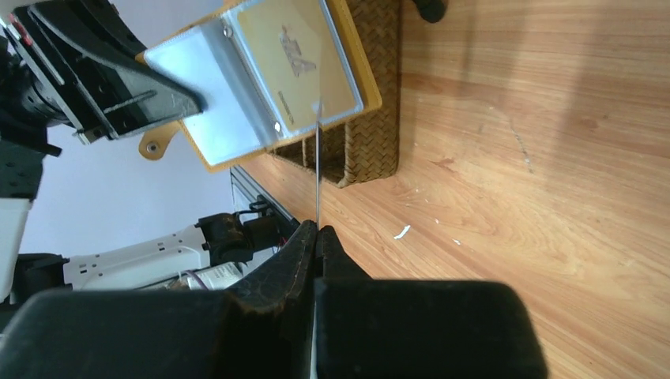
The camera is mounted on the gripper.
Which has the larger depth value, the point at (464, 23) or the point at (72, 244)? the point at (72, 244)
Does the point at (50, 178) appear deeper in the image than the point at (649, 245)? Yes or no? yes
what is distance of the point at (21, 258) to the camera 466 mm
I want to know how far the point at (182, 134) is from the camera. 795 mm
